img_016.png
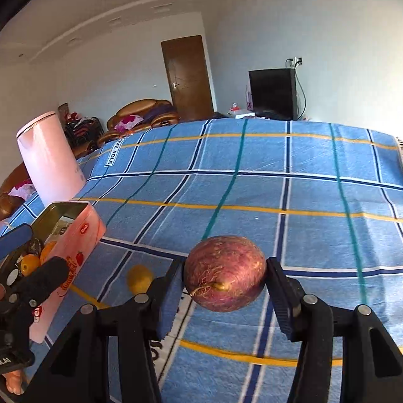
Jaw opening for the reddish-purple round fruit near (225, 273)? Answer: 1.7 inches
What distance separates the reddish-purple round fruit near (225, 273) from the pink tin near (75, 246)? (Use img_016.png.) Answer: 7.9 inches
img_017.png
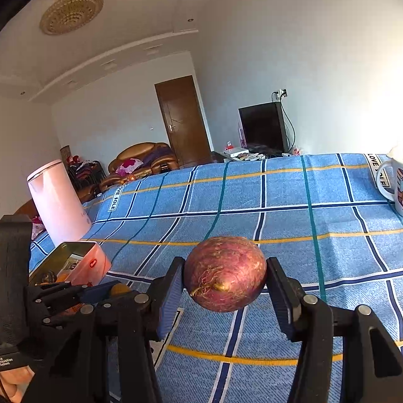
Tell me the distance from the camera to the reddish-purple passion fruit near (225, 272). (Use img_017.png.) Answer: 3.6 inches
